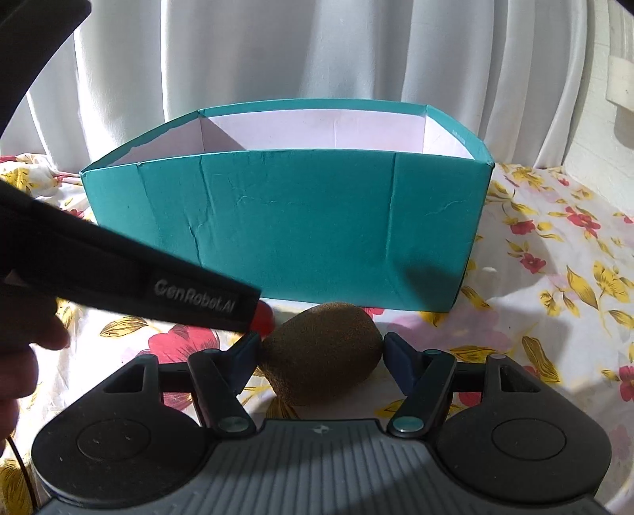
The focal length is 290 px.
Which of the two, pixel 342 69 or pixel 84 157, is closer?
pixel 342 69

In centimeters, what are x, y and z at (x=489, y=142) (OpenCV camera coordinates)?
(29.4, -21.8, 42.2)

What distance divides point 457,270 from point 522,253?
0.14 metres

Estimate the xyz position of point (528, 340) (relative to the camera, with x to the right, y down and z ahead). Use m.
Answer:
(0.148, 0.052, 0.168)

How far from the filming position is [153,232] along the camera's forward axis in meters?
0.19

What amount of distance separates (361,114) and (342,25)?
6.20 inches

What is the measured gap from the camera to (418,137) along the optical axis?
0.30m

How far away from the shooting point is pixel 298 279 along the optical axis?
0.20m

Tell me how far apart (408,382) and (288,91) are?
1.349 feet

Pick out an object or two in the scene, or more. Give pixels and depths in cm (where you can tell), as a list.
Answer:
- floral cloth [554, 278]: 21.4 cm
- teal box [284, 225]: 16.8 cm
- cherry tomato [264, 320]
- brown kiwi [323, 352]: 11.6 cm

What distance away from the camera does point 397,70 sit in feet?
1.15

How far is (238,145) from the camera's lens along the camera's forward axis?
13.64 inches

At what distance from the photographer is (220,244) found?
185 millimetres

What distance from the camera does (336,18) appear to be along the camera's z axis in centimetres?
29.5

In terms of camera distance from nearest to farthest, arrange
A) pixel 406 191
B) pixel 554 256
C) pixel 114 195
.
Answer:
pixel 406 191 → pixel 114 195 → pixel 554 256

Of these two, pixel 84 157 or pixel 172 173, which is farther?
pixel 84 157

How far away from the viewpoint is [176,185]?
0.16 m

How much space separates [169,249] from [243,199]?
0.265 ft
